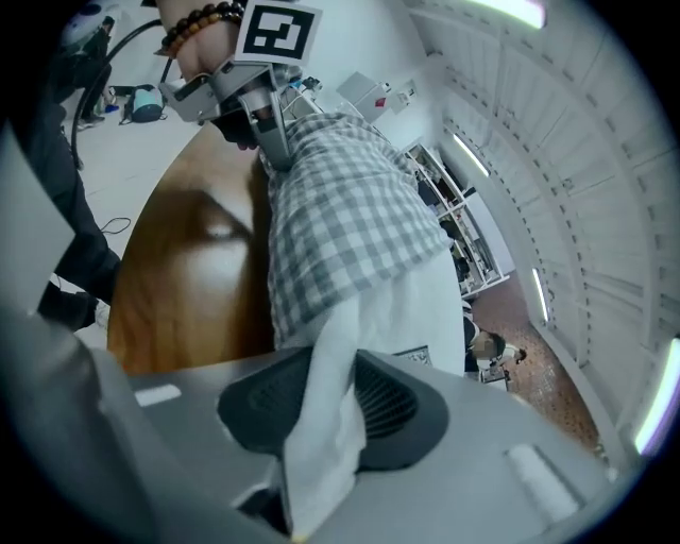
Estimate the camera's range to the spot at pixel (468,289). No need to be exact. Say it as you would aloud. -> Two hundred ninety-four centimetres.
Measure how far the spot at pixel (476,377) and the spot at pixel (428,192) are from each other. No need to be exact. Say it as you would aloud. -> Three hundred forty-five centimetres.
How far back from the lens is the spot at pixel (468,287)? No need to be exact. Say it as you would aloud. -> Two hundred ninety-five centimetres.
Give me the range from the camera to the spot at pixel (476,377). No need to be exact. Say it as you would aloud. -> One hundred ninety-two centimetres.
